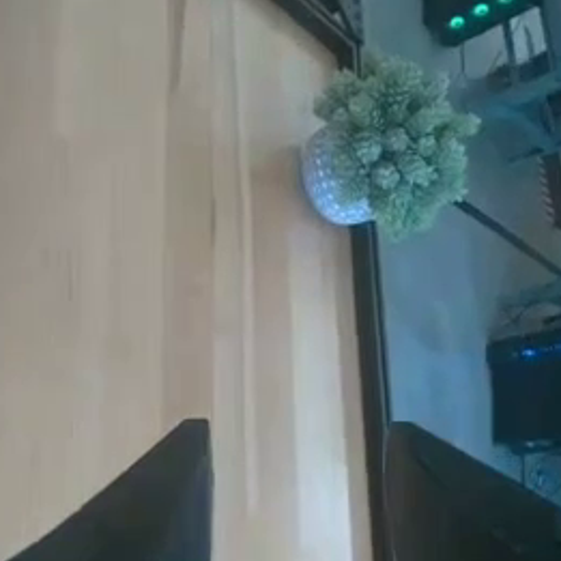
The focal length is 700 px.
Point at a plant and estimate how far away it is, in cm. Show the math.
Position in the image: (396, 127)
Edge pixels: (338, 78), (452, 201)
Span in the image = sqrt((452 - 338)**2 + (201 - 78)**2) = 168 px
True span ~ 14.1 cm
Depth = focal length * true span / span in the image = 700 * 14.1 / 168 = 58.8 cm
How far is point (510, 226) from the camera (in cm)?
362.0
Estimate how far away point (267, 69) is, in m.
0.637
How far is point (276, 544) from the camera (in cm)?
51.6
